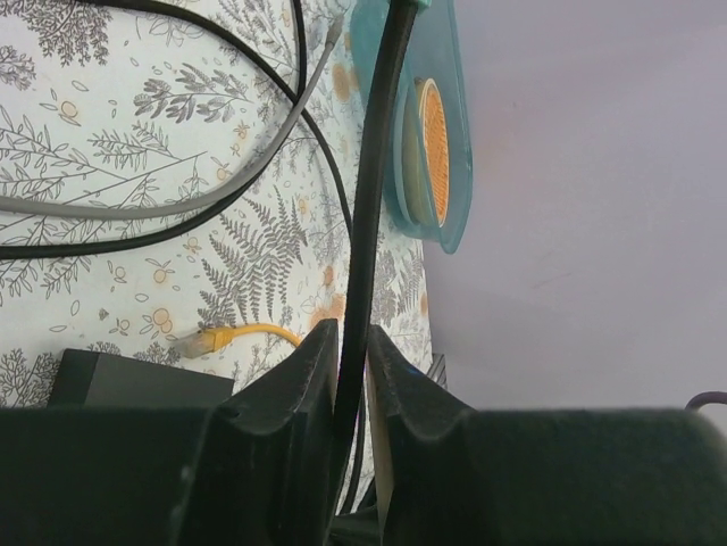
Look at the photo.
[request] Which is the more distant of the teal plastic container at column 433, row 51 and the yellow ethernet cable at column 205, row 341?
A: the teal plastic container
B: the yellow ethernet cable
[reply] A
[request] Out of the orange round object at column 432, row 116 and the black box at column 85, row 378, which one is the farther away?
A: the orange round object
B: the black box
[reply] A
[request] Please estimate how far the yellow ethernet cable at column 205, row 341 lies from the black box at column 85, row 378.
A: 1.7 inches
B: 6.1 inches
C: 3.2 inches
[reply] C
